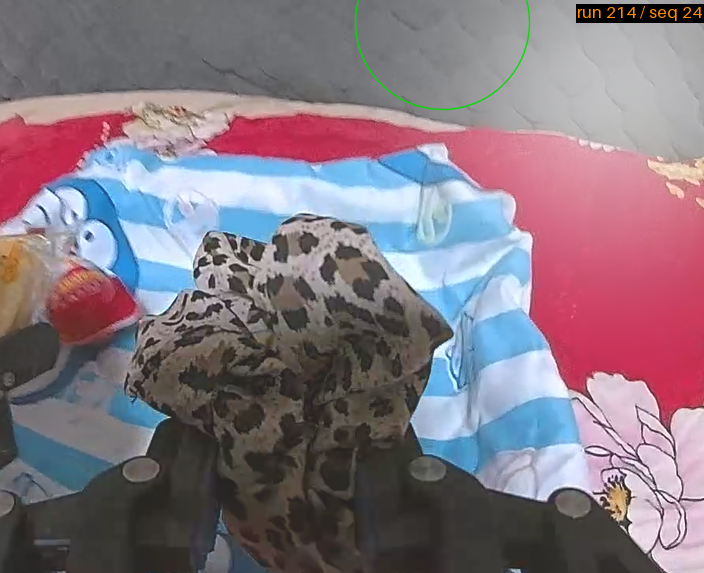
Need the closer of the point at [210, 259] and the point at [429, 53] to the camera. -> Going with the point at [210, 259].
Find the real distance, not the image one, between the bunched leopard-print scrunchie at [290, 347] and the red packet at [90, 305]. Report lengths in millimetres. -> 185 millimeters or so.
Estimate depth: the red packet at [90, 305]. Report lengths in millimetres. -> That's 233 millimeters.
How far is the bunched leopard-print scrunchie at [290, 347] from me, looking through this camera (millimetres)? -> 98 millimeters or so.
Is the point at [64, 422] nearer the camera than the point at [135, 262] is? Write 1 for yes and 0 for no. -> 1
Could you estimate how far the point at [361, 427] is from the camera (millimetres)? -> The point at [361, 427] sits about 93 millimeters away.
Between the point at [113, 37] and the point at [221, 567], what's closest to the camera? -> It looks like the point at [221, 567] is nearer.
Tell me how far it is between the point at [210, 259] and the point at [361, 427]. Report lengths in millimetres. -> ~57 millimeters
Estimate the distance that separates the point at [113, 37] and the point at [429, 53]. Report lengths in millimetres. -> roughly 356 millimeters
